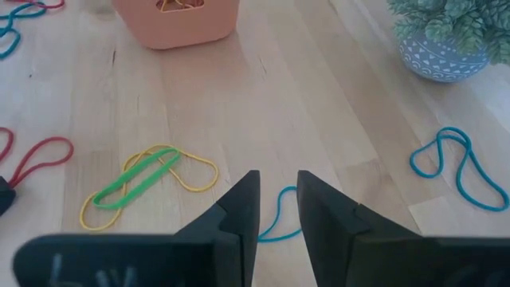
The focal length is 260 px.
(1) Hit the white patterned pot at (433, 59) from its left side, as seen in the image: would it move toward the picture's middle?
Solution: no
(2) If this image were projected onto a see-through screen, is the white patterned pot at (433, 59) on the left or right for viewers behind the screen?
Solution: left
